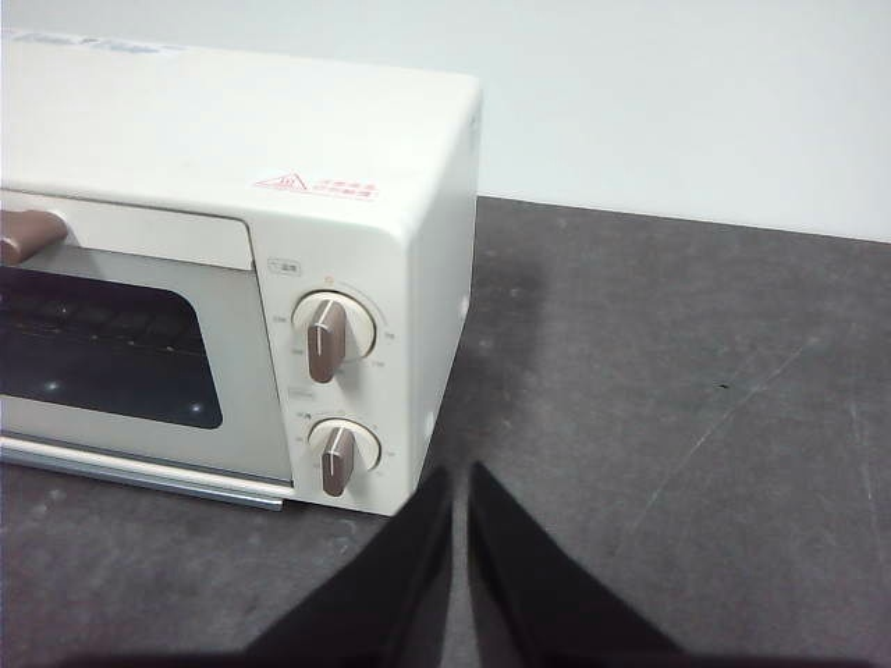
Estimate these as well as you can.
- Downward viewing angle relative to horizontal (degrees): 37 degrees
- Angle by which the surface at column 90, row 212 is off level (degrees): 88 degrees
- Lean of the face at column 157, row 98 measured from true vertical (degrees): 89 degrees
